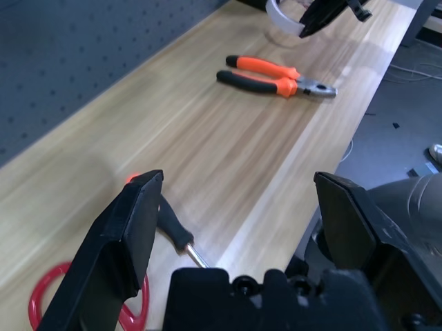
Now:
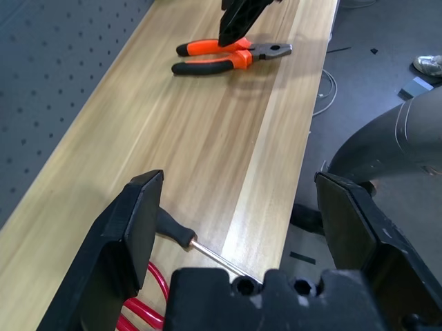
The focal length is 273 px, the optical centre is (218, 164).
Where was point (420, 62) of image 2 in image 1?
[435, 149]
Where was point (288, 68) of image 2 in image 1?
[327, 111]
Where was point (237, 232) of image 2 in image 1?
[235, 252]
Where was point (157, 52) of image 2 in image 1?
[206, 55]
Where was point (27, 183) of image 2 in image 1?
[40, 134]
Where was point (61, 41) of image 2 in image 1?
[124, 12]
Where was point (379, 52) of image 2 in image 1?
[400, 128]
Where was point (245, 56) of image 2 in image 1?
[291, 86]
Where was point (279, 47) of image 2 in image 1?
[325, 88]
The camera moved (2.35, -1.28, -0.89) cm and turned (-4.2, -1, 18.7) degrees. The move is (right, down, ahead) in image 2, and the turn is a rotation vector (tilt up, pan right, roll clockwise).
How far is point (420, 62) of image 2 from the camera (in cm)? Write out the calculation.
In image 1: (435, 149)
Lens distortion: too large to triangulate
Depth ~ 102.7 cm
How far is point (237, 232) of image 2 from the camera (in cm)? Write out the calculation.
In image 1: (235, 252)
Lens distortion: small
With the camera's turn undone = (235, 252) rotated by (4.2, 1, -18.7) degrees = (263, 220)
Shift in x = 263 - 237 = 26 px
Pixels from centre = 263 - 218 = 45 px
Depth = (focal length * move right - pixels from centre * move ahead) / shift = (273 * 2.35 - 45 * (-0.89)) / 26 = (641.55 - (-40.05)) / 26 = 681.6 / 26 = 26.2 cm
